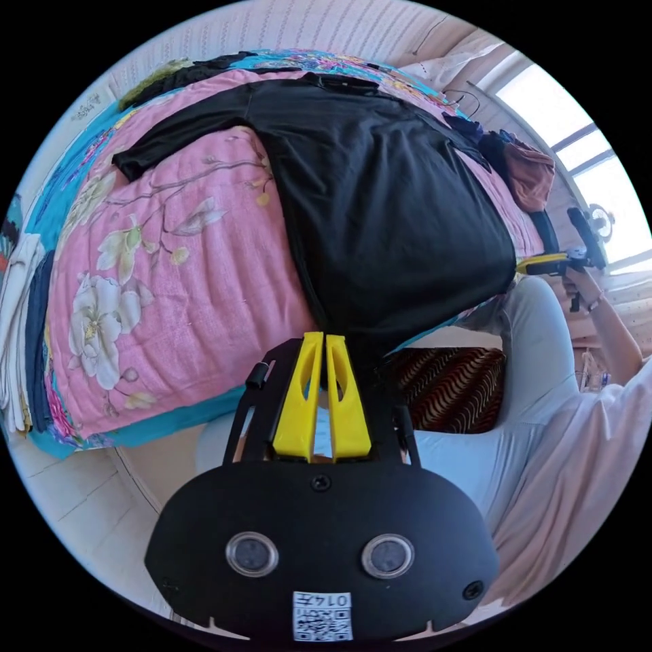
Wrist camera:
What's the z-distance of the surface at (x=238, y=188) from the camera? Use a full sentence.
From the viewpoint of this photo, the surface at (x=238, y=188) is 6.1 inches away.
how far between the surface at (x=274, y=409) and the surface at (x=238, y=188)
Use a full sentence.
The surface at (x=274, y=409) and the surface at (x=238, y=188) are 8.4 inches apart.
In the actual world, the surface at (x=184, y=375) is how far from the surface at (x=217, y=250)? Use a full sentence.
A string stretched from the surface at (x=184, y=375) to the surface at (x=217, y=250) would measure 4.6 inches.
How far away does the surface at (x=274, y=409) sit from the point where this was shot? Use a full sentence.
The estimated depth of the surface at (x=274, y=409) from the camera is 2.8 inches.
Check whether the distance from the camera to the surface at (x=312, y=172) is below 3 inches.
no
